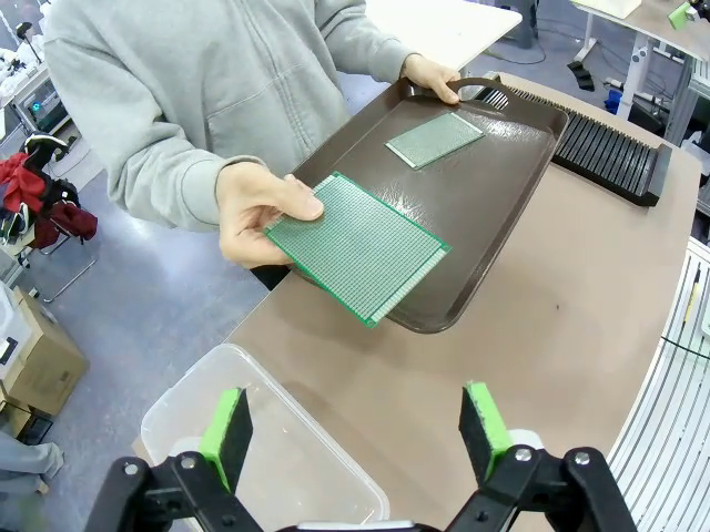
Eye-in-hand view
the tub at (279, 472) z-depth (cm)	52
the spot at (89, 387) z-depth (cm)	157
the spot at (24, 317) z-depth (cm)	145
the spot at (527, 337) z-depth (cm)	56
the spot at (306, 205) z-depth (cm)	36
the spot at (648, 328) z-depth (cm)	52
